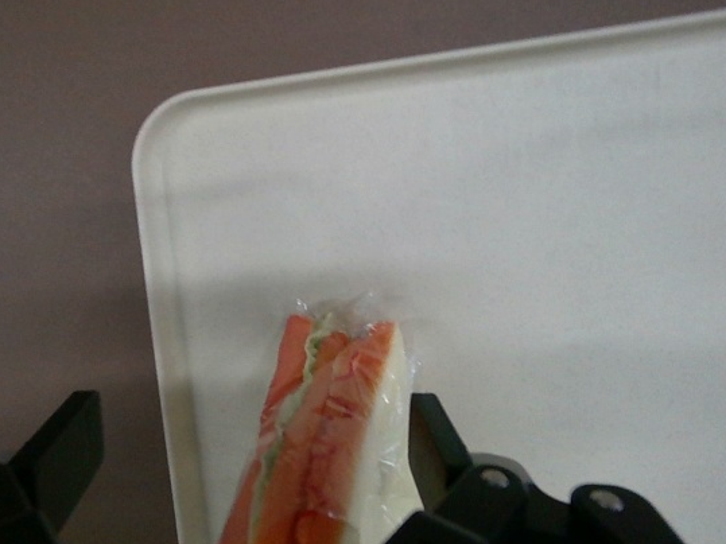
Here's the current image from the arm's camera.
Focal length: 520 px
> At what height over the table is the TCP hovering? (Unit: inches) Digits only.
3.4
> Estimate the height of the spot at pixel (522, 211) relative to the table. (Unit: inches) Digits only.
0.0
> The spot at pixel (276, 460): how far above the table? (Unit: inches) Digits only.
2.9
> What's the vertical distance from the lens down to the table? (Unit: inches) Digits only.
9.6
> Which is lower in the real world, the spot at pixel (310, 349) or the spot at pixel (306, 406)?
spot at pixel (310, 349)
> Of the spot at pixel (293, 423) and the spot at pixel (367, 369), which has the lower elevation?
spot at pixel (367, 369)
